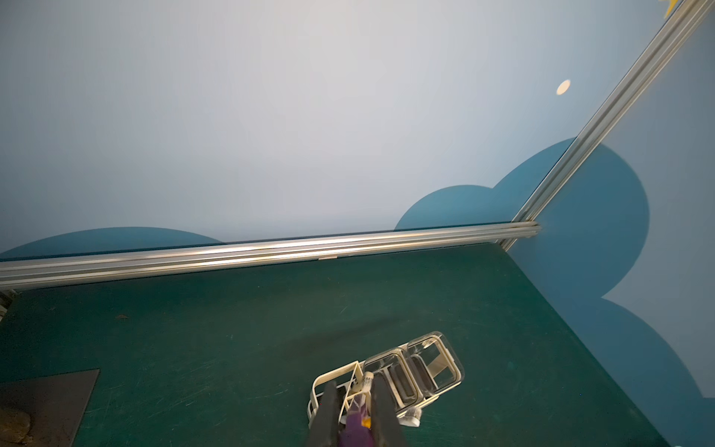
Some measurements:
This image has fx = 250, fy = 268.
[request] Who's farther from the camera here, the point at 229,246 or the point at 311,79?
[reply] The point at 229,246.
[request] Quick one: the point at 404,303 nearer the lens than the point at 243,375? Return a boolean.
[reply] False
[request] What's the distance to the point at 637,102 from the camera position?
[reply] About 50.0 cm.
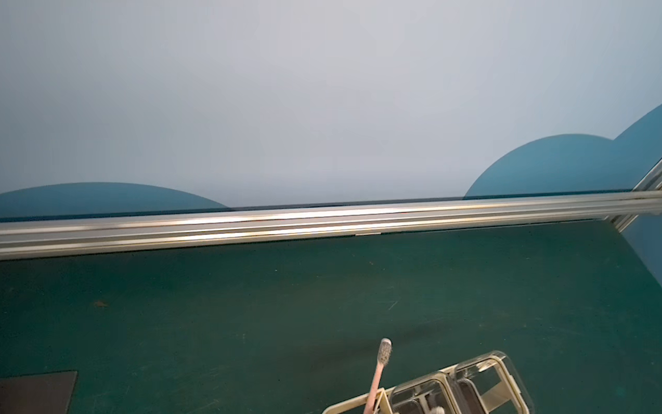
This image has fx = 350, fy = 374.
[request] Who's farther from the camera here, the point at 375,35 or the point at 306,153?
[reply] The point at 306,153.
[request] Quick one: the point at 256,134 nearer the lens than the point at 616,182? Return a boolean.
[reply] True
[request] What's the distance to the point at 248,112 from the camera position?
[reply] About 42.5 cm.
